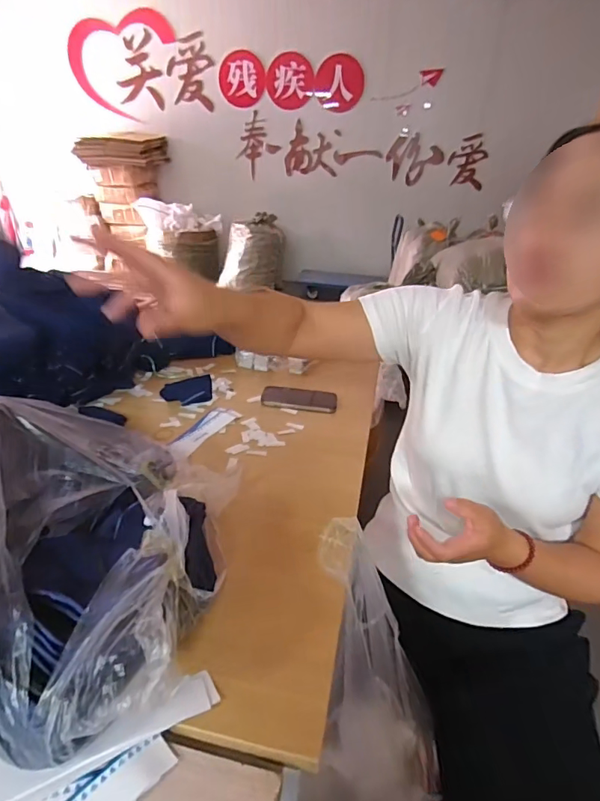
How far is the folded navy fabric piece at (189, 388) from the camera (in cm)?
91.4
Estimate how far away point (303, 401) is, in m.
0.936
